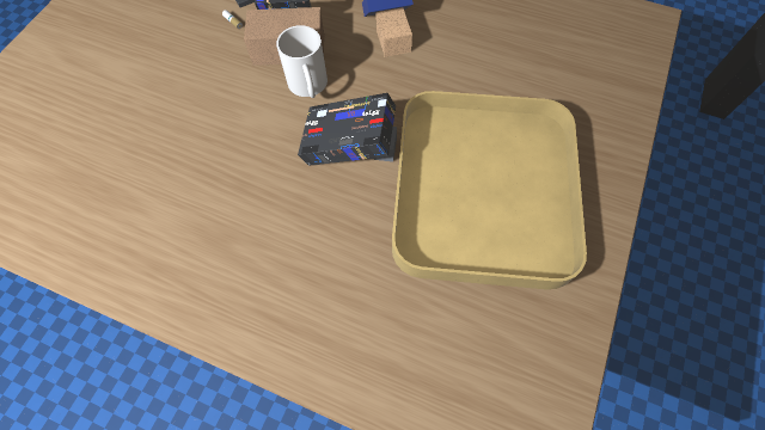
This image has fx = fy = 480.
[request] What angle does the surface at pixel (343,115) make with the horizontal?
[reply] 24°
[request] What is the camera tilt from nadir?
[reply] 25°
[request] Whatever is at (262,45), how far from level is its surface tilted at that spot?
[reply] 90°
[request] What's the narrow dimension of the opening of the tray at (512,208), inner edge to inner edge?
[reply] 0.287 m
